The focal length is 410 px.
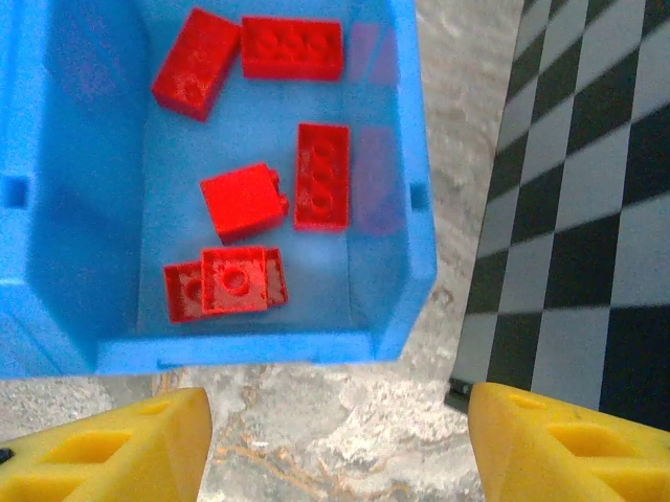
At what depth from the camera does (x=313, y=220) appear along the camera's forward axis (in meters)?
0.241

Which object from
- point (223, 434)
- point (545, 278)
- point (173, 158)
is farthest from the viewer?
point (173, 158)

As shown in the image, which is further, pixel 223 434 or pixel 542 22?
pixel 542 22

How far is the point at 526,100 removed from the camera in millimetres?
271

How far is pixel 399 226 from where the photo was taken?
16.5cm

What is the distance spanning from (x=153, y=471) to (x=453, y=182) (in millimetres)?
259

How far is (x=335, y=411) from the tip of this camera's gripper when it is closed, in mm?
165

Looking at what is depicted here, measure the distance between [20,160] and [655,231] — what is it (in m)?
0.222

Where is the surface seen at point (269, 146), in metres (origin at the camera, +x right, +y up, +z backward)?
(-0.044, 0.068, -0.266)

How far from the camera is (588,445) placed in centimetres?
7.1

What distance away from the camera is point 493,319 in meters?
0.233

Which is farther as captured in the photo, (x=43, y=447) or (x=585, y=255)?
(x=585, y=255)

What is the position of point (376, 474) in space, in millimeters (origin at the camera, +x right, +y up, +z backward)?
(24, -134, -243)

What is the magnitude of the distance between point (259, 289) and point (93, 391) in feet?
0.379

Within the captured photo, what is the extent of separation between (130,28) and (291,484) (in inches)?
10.90

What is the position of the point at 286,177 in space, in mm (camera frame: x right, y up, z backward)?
(-32, 48, -264)

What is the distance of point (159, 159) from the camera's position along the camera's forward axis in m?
0.254

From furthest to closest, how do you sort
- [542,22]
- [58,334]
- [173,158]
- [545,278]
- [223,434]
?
[542,22] > [173,158] > [223,434] > [545,278] > [58,334]

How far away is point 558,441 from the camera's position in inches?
2.59

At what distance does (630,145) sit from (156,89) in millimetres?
247

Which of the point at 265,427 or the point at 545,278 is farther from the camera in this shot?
the point at 265,427

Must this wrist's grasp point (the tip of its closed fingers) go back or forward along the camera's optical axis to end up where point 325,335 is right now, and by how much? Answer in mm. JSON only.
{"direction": "forward", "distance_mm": 106}

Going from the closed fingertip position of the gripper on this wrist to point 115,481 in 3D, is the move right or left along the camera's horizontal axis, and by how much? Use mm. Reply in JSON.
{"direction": "left", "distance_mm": 32}

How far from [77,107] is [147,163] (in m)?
0.084

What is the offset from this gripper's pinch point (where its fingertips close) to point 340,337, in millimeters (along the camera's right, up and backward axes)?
(1, -6, -106)

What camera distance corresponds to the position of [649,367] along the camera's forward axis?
0.131 meters

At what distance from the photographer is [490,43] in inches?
12.24
